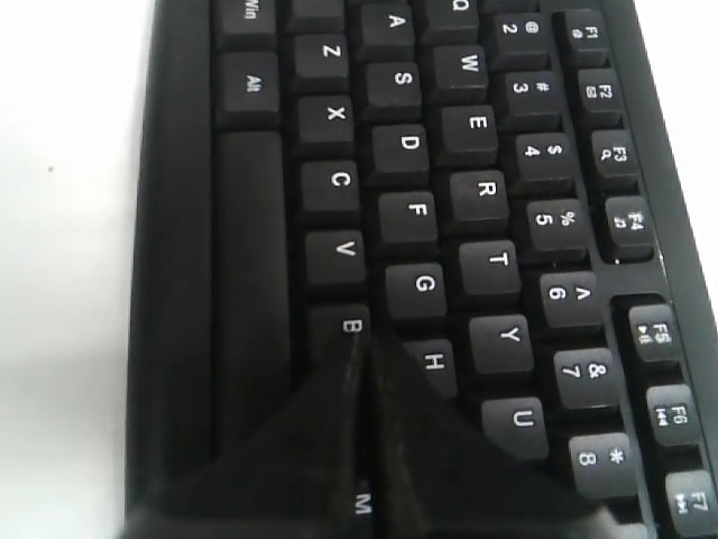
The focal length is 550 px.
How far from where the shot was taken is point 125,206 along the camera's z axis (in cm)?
15.6

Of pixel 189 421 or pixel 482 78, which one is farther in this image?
pixel 482 78

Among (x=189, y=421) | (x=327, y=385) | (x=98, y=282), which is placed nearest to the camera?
(x=327, y=385)

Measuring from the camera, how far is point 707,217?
0.17m

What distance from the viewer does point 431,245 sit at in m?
0.14

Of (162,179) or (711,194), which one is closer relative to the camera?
(162,179)

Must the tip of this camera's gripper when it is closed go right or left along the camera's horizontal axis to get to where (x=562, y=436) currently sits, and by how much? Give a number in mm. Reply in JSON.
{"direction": "right", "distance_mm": 45}

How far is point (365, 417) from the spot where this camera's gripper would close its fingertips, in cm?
1.6

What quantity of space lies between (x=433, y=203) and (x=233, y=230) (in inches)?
2.02

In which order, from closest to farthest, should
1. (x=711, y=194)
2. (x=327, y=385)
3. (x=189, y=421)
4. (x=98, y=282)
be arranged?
(x=327, y=385)
(x=189, y=421)
(x=98, y=282)
(x=711, y=194)

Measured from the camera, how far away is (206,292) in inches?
5.33

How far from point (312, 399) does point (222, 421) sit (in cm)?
4.8

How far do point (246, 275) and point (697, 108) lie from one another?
15.5cm

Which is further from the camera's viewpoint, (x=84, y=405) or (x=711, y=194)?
(x=711, y=194)

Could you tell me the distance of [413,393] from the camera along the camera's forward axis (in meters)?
0.09

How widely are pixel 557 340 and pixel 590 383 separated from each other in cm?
1.2

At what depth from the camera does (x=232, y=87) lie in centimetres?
14.9

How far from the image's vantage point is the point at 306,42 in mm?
153

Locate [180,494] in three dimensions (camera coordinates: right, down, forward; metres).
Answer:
(-0.019, 0.026, 0.059)

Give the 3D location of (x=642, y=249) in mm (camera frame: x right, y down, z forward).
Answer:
(73, 1, 144)

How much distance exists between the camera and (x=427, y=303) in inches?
5.30

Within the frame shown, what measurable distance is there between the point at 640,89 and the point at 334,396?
0.427 ft

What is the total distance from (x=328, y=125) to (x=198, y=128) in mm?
35

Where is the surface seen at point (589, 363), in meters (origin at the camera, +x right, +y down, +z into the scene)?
(0.055, 0.028, 0.132)

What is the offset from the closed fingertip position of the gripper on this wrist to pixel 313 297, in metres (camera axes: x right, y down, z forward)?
(-0.012, -0.022, 0.015)

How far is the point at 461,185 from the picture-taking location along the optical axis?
14.4 centimetres

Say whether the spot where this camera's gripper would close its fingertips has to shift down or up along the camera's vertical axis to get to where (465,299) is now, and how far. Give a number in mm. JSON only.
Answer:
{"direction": "up", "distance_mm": 21}
